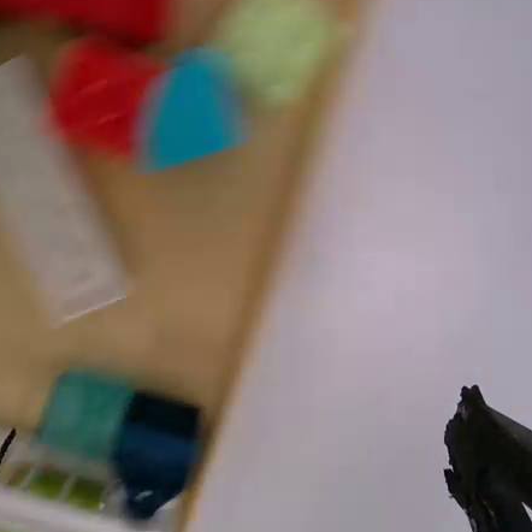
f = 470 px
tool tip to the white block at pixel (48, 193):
12 cm
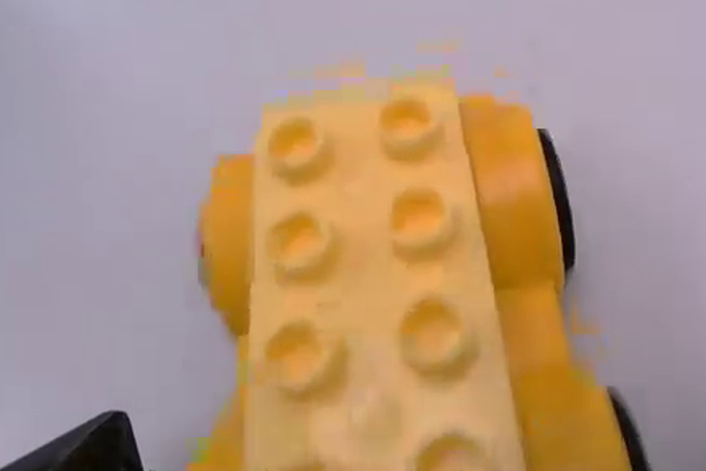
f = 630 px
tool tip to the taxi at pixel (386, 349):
3 cm
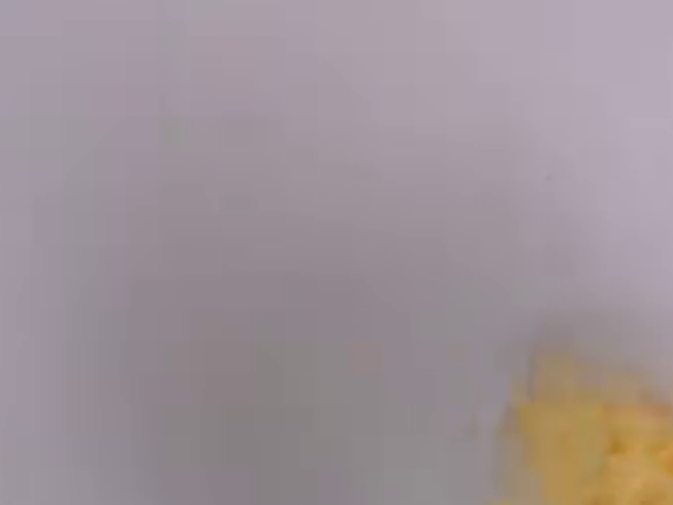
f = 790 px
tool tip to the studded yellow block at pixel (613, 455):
13 cm
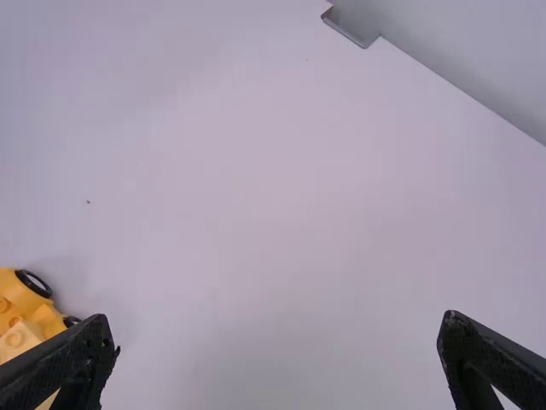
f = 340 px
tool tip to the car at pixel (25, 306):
20 cm
